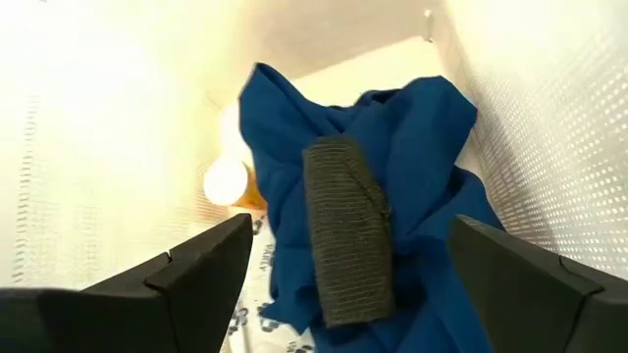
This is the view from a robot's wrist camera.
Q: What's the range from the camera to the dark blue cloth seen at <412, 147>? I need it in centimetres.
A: 21.1
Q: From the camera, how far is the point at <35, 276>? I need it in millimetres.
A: 171
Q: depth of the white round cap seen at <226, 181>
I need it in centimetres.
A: 28.6
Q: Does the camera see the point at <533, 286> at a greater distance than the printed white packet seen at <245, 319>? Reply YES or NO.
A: NO
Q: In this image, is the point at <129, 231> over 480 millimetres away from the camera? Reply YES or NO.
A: NO
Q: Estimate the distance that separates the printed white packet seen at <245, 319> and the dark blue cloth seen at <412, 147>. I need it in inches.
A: 7.6
